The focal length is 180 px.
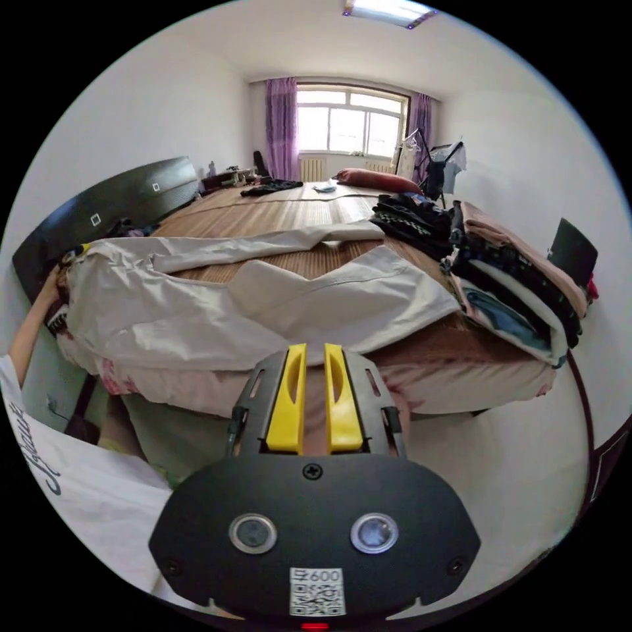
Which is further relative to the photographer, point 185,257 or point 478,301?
point 185,257

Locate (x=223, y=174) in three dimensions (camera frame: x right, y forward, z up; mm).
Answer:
(-1203, 1789, 1966)

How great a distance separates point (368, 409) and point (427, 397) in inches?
12.63

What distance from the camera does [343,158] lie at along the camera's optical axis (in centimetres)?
312.0

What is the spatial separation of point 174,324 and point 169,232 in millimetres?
901

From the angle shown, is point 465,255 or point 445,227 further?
point 445,227

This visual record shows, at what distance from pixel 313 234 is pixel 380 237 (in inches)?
8.65

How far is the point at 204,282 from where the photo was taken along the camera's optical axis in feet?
1.38

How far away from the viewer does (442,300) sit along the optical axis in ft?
1.03

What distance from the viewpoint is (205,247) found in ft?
1.89

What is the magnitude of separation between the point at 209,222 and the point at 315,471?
3.700 ft

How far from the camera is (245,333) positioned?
0.33m

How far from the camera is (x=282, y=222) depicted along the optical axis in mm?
722

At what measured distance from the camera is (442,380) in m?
0.28

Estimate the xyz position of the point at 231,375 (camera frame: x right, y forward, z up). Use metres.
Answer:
(-0.141, 0.287, -0.089)

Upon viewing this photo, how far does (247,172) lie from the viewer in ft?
6.85

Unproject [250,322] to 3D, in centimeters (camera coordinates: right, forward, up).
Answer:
(-12.2, 34.0, 0.0)

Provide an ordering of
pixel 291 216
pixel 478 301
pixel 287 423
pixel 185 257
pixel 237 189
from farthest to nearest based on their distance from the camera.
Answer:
pixel 237 189
pixel 291 216
pixel 185 257
pixel 478 301
pixel 287 423

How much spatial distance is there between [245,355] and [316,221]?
0.66m

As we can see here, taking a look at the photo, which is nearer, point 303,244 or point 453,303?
point 453,303

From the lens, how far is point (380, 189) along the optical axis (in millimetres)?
1235

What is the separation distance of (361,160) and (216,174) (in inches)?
124.32

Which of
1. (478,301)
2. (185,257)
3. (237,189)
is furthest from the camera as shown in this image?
(237,189)
